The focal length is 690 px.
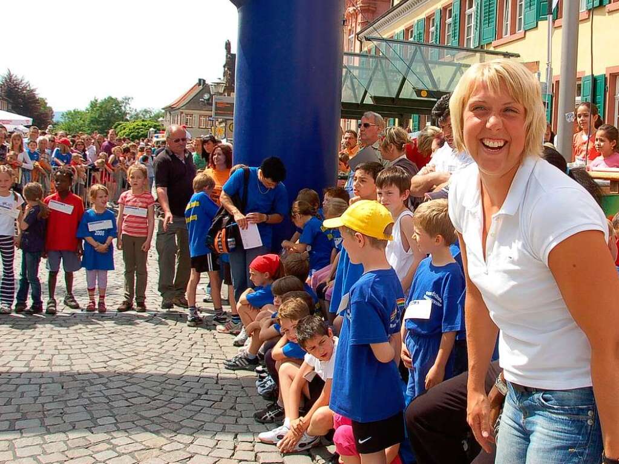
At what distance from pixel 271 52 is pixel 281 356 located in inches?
142

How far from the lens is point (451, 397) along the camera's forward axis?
290cm

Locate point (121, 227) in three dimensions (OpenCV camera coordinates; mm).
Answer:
(-2181, -49, 8032)

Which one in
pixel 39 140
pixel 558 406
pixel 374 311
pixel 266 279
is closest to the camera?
pixel 558 406

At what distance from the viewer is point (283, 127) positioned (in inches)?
281

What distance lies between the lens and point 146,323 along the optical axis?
7321 mm

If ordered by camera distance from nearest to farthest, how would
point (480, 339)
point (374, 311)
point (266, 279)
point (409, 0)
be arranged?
point (480, 339) < point (374, 311) < point (266, 279) < point (409, 0)

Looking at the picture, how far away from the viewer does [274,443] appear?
4246mm

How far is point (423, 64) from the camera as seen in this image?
13.9 m

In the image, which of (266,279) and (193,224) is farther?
(193,224)

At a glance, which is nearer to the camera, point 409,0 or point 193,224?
point 193,224

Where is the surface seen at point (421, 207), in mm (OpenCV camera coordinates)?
(607, -135, 3748)

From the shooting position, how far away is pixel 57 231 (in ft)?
25.6

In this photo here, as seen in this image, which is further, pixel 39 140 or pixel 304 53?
pixel 39 140

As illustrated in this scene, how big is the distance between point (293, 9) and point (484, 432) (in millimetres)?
5578

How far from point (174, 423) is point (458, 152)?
3028mm

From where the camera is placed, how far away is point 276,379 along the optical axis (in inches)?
191

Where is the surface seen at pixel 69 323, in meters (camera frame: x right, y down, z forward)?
(-2.50, 0.96, 7.18)

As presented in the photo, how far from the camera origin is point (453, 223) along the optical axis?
2.30m

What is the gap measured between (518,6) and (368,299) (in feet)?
61.3

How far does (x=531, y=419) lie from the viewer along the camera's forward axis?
1.93 meters

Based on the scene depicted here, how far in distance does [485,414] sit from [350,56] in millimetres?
12453

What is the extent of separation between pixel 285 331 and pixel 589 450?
9.61ft
